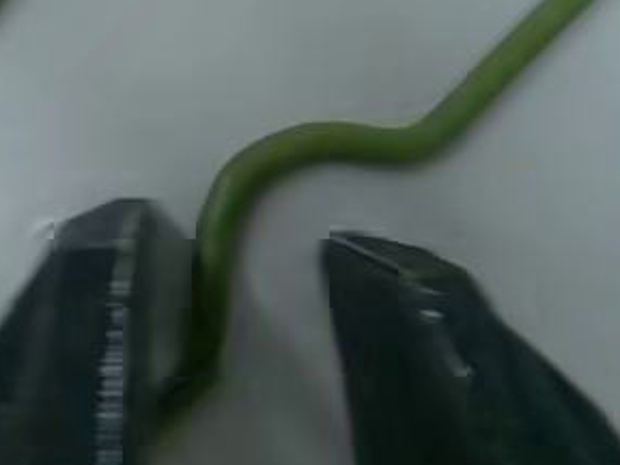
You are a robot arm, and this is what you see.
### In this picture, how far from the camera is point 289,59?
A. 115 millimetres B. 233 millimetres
A

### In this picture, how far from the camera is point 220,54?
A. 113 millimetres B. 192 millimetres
A

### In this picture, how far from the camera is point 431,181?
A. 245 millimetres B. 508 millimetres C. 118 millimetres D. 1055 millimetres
C

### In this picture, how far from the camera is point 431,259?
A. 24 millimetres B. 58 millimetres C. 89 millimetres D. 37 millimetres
C

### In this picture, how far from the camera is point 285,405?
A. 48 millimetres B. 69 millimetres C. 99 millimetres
C

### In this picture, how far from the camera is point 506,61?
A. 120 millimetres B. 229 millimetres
A

